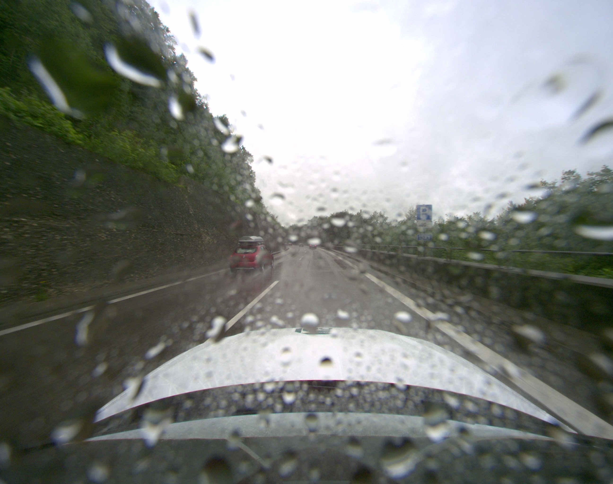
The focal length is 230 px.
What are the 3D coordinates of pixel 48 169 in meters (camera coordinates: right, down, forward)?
(-8.21, -2.20, 7.18)

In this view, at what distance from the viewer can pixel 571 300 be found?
343cm

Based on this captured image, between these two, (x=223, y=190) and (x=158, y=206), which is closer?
(x=158, y=206)

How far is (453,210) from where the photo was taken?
27.9 feet

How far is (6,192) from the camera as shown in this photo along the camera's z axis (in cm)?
589

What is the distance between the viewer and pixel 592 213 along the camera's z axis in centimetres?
1535

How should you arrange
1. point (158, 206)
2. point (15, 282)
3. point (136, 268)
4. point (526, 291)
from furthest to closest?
1. point (158, 206)
2. point (136, 268)
3. point (15, 282)
4. point (526, 291)

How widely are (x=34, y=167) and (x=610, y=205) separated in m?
29.0

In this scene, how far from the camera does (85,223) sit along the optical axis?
7781 millimetres

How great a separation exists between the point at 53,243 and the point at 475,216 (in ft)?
203

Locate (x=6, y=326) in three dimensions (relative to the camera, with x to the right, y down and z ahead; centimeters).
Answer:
(-624, 175, 470)

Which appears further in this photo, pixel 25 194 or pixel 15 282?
pixel 25 194

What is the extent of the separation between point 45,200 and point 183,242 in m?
6.47

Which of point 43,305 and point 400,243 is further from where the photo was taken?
point 400,243

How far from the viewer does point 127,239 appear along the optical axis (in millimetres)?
9268

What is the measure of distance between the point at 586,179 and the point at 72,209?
31933mm

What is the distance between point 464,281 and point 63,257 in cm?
1128

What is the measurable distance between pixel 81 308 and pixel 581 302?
9.79 m

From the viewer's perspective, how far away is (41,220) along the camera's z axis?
651cm

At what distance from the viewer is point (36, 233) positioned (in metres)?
6.32

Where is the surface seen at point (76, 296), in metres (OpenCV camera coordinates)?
(-6.77, 1.60, 6.62)

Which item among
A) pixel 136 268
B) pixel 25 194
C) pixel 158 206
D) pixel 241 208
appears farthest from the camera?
pixel 241 208

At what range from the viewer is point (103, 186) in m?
8.94
